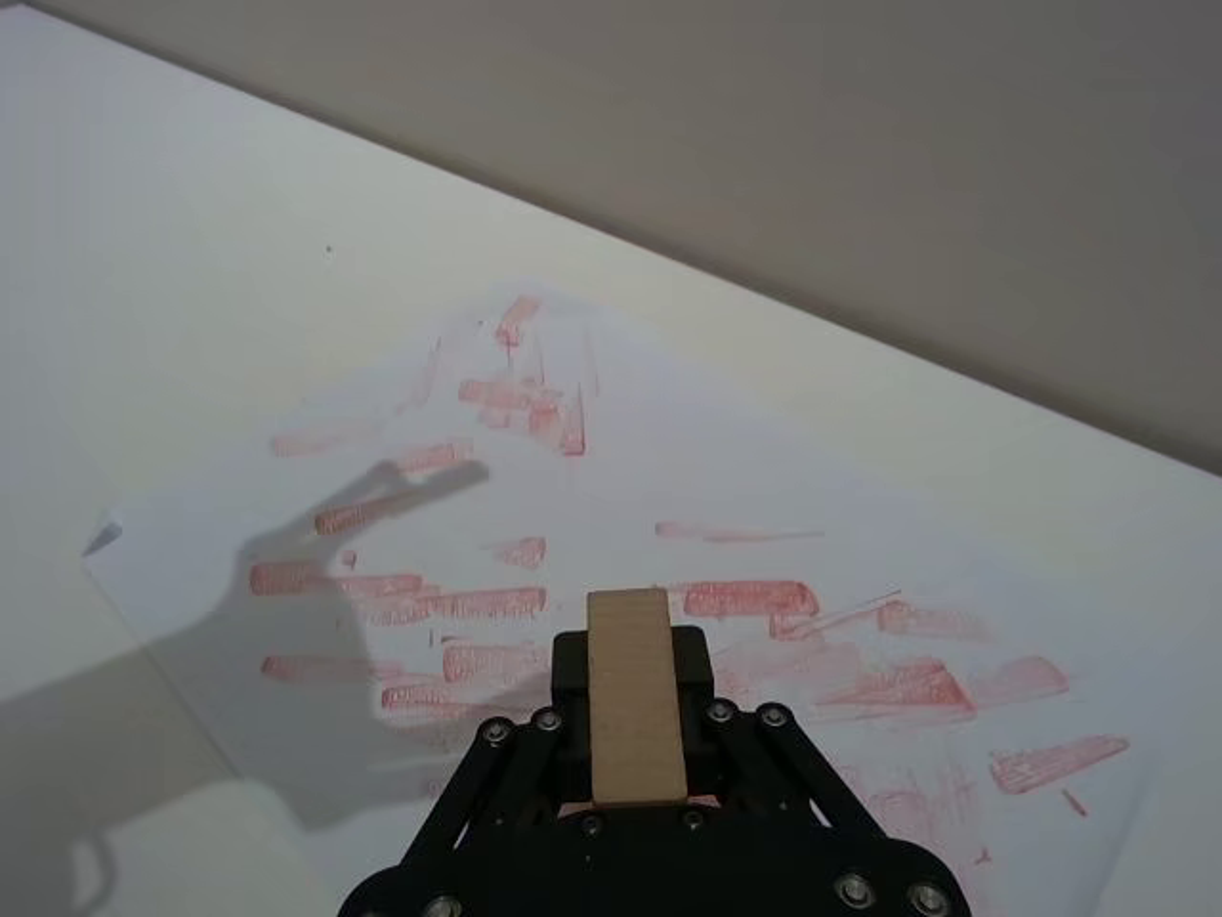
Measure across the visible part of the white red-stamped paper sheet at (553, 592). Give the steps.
Physical size ≈ 32.8 cm
Opposite edges: (95, 578), (1105, 611)
Apparent size = sqrt((1105 - 95)^2 + (611 - 578)^2) = 1011 px
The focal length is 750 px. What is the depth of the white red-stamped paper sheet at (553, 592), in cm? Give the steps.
Depth = focal length * physical size / apparent size = 750 * 32.8 / 1011 = 24.3 cm
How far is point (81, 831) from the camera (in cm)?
19.7
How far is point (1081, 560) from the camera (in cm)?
24.9
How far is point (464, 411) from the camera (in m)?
0.294
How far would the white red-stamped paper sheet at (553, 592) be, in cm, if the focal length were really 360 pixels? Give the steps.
Depth = focal length * physical size / apparent size = 360 * 32.8 / 1011 = 11.7 cm
